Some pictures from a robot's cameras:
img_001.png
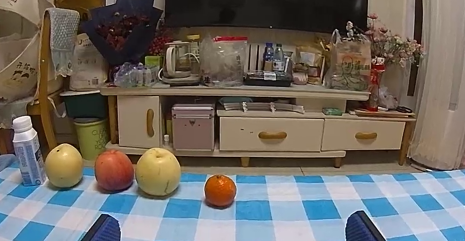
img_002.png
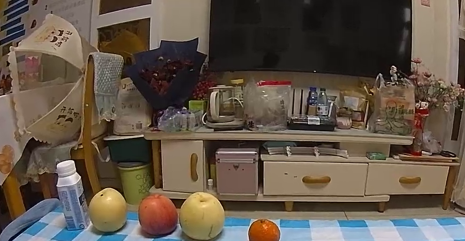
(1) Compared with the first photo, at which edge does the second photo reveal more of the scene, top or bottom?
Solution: Top.
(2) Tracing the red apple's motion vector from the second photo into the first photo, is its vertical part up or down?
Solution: Up.
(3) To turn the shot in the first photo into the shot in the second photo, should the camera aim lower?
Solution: No.
